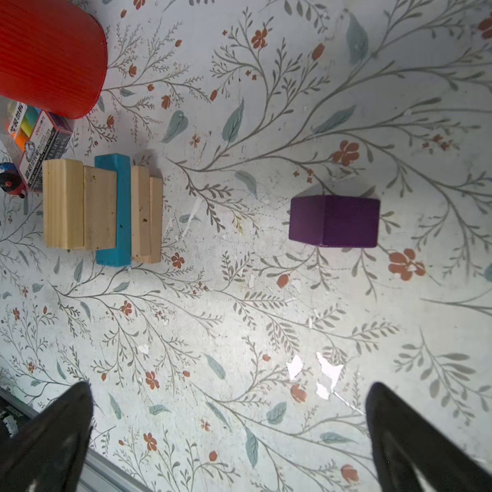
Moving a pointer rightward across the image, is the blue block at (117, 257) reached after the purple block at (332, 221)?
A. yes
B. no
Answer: B
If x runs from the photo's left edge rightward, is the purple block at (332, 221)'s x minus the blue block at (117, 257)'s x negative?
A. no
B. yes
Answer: A
